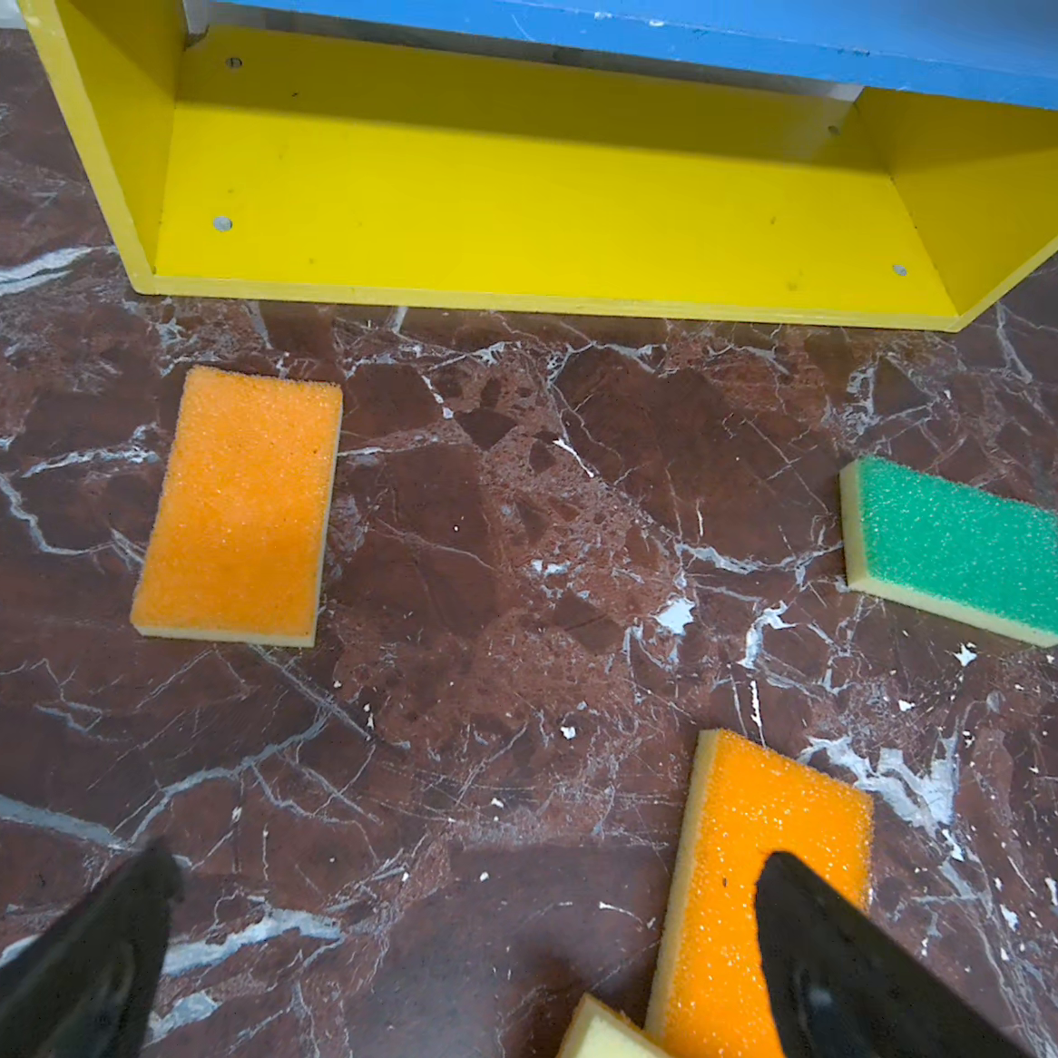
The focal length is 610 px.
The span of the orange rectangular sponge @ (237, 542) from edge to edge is 6.9 centimetres.
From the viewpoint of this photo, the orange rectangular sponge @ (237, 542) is 25.3 centimetres away.
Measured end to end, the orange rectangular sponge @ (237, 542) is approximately 11.5 centimetres.
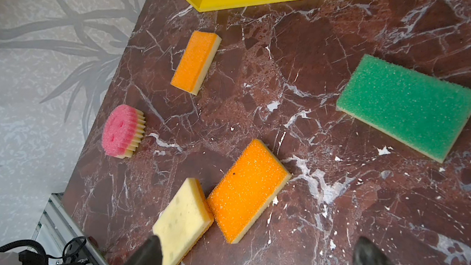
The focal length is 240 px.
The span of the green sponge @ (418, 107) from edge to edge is 6.8 centimetres.
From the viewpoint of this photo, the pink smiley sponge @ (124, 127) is 50.4 centimetres away.
